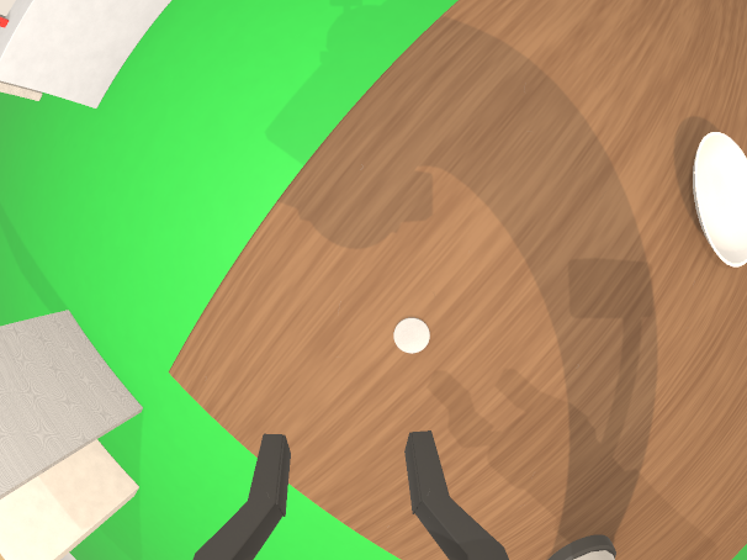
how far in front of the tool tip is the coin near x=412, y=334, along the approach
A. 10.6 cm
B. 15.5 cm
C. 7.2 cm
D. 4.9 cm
A
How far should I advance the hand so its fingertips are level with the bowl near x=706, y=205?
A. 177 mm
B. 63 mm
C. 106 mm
C
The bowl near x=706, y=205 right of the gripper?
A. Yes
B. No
A
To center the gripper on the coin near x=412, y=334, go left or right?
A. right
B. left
A
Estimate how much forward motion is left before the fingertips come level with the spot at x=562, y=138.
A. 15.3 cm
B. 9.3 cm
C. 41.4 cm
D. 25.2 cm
A
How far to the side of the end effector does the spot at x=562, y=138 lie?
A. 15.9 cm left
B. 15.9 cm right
B
